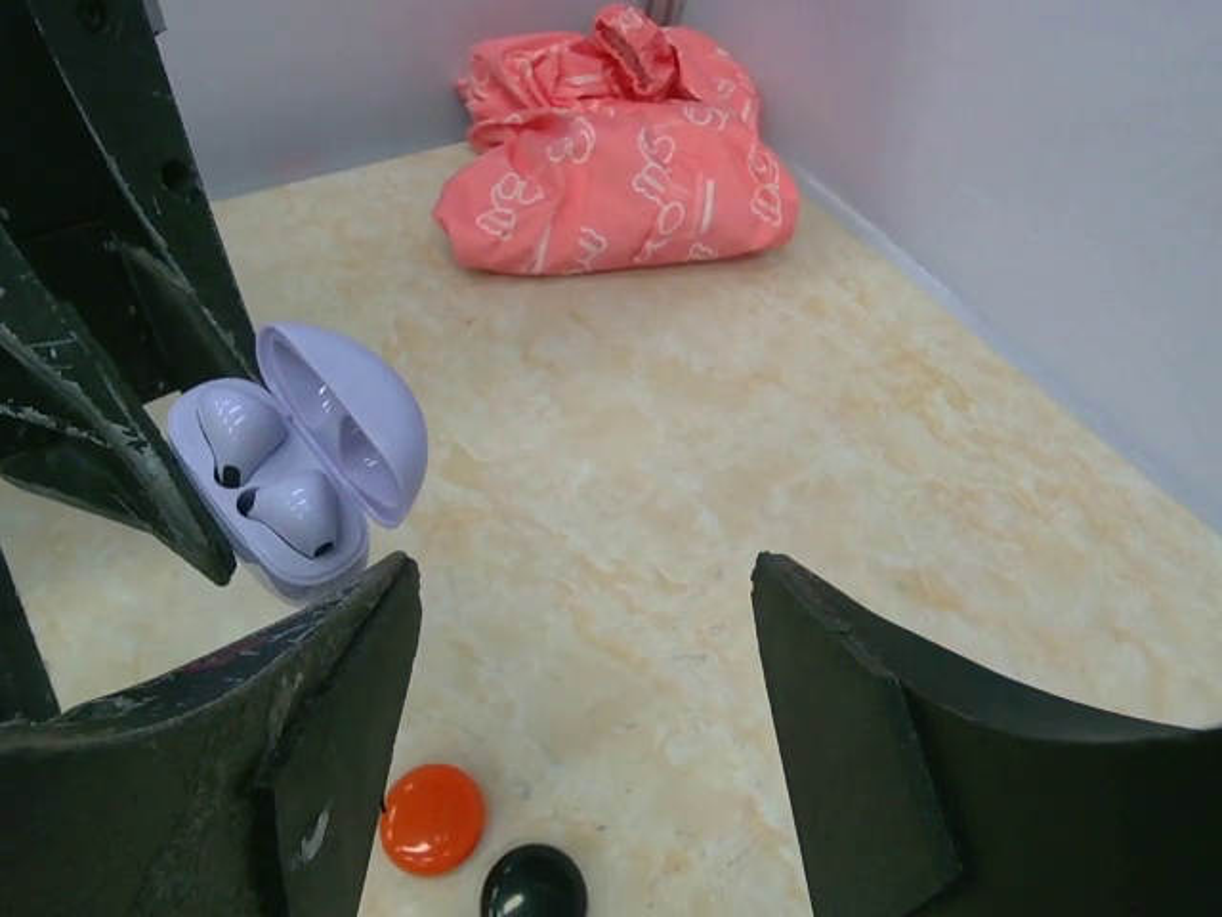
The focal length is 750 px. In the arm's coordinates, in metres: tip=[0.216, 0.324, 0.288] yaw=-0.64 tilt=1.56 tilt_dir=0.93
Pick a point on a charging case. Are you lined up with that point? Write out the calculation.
Charging case: pixel (287, 476)
Going straight down, the gripper lands at: (495, 859)
Error right in the picture ≈ -0.059 m
Error up in the picture ≈ 0.007 m
Picture right, in the arm's axes = (cos(yaw), sin(yaw)) = (cos(-0.64), sin(-0.64)) = (0.802, -0.597)
Picture up, in the arm's axes = (-sin(yaw), cos(yaw)) = (0.597, 0.802)
Move = error right * picture right + error up * picture up = -0.059 * (0.802, -0.597) + 0.007 * (0.597, 0.802) = (-0.043, 0.041) m
Goal = tip + move = (0.216, 0.324) + (-0.043, 0.041) = (0.173, 0.365) m
Length of the move = sqrt((-0.043)^2 + 0.041^2) = 0.059 m
Lined up (within 0.02 m)? 0.059 >= 0.02, so no
